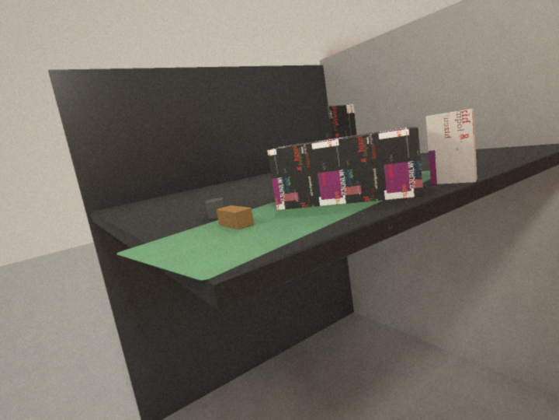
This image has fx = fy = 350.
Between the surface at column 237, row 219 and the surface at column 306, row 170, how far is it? 15 cm.
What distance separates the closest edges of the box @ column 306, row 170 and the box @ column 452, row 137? 2 cm.
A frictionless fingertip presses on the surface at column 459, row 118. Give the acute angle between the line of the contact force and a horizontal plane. 0 deg.
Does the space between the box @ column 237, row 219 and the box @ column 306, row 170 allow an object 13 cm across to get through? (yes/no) No.
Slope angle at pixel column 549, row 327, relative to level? 90 deg.
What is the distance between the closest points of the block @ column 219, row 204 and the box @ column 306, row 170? 9 cm.
